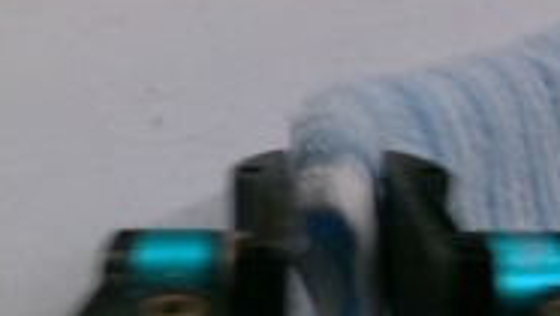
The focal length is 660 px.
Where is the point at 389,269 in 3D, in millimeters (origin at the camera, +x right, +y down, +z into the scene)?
(15, 16, 92)

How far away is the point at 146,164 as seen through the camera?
0.544 ft

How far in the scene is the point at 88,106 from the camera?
0.17m

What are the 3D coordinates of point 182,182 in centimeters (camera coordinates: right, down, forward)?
(-2.5, 0.6, 16.5)

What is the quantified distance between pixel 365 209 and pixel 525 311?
0.093 ft

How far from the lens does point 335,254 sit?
9.3 cm

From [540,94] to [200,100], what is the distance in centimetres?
10.2

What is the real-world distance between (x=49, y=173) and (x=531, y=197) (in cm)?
13.1

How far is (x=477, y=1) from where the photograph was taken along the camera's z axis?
25.9cm

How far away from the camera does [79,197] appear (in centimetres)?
15.4

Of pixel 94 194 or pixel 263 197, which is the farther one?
pixel 94 194

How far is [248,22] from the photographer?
214 millimetres

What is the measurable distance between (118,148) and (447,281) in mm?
110

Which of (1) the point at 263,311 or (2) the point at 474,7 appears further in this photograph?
(2) the point at 474,7

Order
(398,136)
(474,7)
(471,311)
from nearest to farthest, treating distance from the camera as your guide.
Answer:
(471,311) → (398,136) → (474,7)

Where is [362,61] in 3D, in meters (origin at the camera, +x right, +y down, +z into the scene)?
(0.027, -0.031, 0.215)

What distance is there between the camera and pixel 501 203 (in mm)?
182

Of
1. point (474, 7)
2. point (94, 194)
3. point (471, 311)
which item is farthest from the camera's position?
point (474, 7)

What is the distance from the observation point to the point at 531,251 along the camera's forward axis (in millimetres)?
79

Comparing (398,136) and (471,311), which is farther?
(398,136)

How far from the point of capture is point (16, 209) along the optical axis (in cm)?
14.8

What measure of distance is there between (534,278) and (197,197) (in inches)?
3.92

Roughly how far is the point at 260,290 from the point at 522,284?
31 mm
